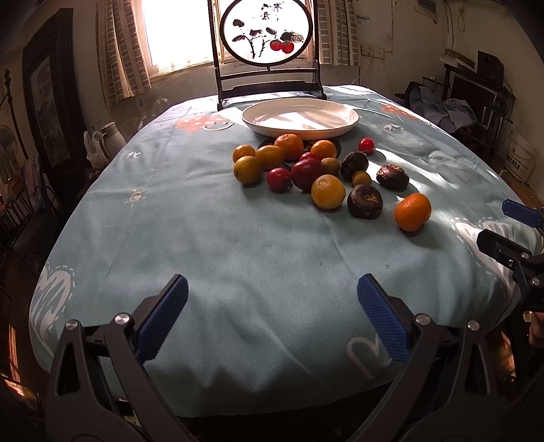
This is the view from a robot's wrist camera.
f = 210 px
Input: Does the right half of the photo contain less or more of the orange seen at (412, 212) than the left half?
Output: more
Input: To slide the small red fruit seen at (278, 178) horizontally in the image until it touches the orange seen at (412, 212), which way does the small red fruit seen at (278, 178) move, left or right?
Output: right
